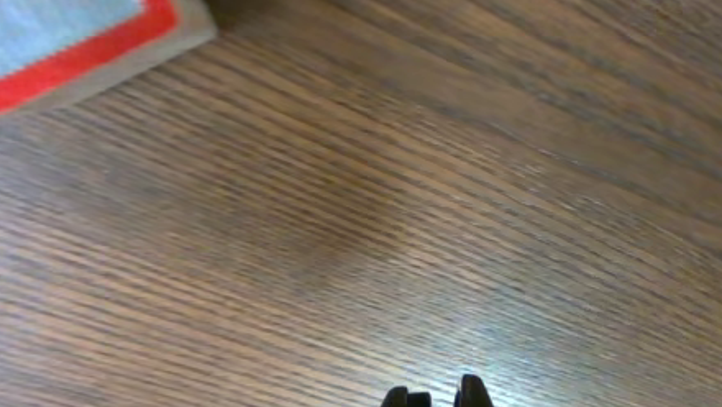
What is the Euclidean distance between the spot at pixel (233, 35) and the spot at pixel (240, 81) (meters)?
approx 0.008 m
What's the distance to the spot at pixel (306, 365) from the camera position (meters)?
Roughly 0.119 m.
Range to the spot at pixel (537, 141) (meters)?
Roughly 0.111 m from the viewpoint.
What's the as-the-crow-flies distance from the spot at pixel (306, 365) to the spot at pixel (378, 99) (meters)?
It comes to 0.060 m.
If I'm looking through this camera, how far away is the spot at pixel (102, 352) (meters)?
I'd estimate 0.113 m.
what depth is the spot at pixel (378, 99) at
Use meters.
0.106 m, roughly.
